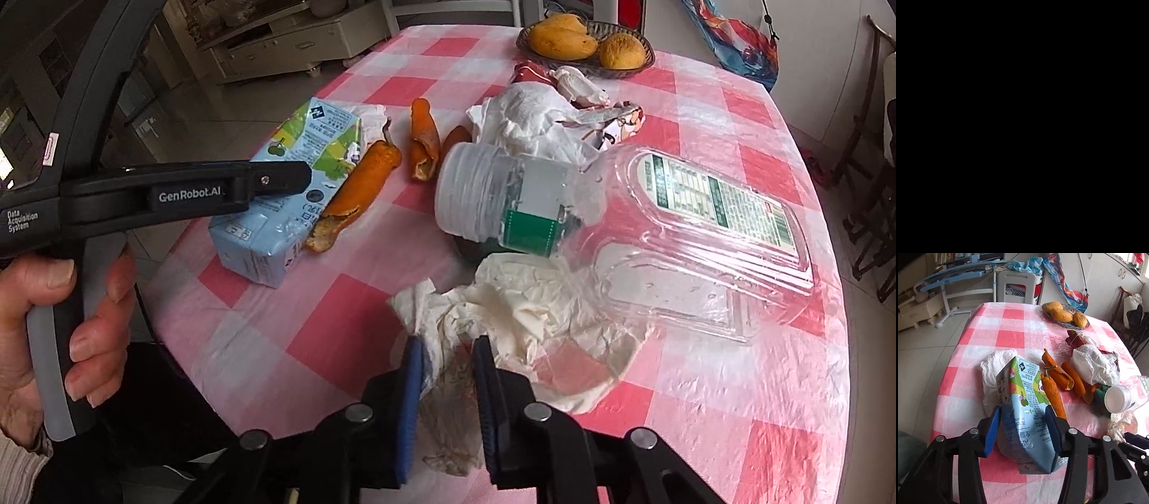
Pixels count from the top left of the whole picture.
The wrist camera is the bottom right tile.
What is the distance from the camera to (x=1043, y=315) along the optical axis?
300 millimetres

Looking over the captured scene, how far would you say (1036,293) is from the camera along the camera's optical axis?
0.881 meters

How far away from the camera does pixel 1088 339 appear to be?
0.214 meters

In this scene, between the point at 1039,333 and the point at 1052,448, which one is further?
the point at 1039,333

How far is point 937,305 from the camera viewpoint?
871 mm

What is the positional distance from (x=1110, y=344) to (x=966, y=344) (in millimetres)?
388

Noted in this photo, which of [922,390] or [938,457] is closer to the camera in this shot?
[938,457]

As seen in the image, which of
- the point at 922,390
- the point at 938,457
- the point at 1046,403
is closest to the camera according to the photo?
the point at 938,457

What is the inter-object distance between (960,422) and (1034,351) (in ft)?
0.568

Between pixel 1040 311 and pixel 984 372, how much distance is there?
263 mm

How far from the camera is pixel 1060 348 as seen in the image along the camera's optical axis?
0.235 meters

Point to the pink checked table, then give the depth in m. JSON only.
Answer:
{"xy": [992, 334], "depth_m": 0.232}

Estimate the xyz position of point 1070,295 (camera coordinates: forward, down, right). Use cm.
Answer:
(82.9, -75.9, 43.0)

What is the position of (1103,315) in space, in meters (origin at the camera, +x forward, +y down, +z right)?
(1.004, -0.733, 0.925)

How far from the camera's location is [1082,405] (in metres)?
0.168

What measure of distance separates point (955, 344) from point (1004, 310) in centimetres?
70.5

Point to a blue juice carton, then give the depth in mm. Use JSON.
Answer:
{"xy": [1025, 407], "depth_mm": 105}

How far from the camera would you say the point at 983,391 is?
0.162 m

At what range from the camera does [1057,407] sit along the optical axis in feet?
0.466
